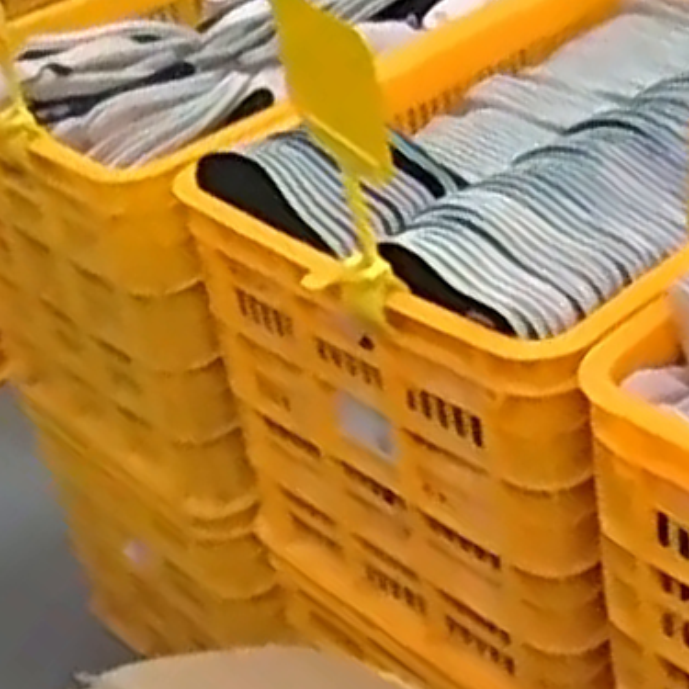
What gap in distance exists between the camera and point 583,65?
4.269 feet

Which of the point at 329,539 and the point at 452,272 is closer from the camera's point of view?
the point at 452,272

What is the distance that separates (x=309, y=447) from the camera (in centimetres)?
118.3

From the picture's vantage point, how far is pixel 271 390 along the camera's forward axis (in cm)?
119.0

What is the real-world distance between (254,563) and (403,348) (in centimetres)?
48.2

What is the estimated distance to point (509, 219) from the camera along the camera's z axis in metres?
0.976

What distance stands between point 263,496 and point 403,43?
0.455 m

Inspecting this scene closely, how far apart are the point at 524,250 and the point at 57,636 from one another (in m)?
1.007

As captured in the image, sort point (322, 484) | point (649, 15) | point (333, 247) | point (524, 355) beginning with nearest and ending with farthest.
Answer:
1. point (524, 355)
2. point (333, 247)
3. point (322, 484)
4. point (649, 15)

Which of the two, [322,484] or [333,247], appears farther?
[322,484]

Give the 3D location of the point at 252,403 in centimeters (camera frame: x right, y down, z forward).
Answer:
(-7.7, 5.0, 121.7)

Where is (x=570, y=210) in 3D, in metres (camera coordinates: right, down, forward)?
(0.161, -0.095, 0.985)

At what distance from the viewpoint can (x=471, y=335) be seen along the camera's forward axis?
2.950ft

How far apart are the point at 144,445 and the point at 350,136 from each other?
60.2 cm

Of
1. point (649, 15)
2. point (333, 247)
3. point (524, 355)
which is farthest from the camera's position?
point (649, 15)

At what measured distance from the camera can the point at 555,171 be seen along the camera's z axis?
1.029 m

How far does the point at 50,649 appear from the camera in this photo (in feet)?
5.696

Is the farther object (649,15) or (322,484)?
(649,15)

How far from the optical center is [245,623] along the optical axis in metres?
1.440

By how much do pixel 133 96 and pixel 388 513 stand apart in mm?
454

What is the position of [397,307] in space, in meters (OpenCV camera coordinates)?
(0.036, -0.025, 0.938)

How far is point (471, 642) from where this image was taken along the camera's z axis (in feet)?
3.732

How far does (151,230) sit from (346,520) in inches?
11.47
